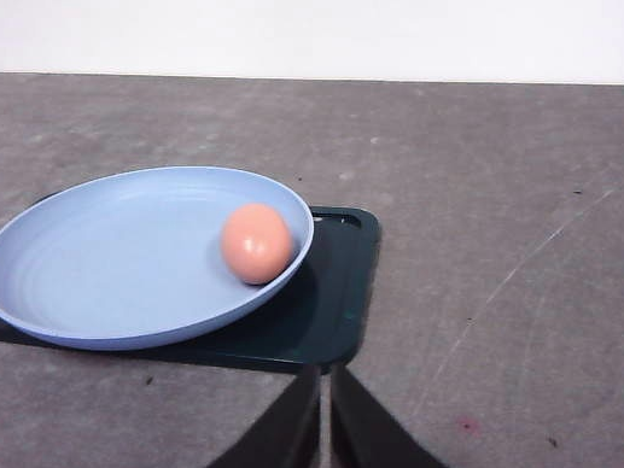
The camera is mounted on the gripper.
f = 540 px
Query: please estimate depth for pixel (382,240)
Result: I'd estimate 39.2 centimeters.
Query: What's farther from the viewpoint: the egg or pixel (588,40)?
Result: Pixel (588,40), it's more distant.
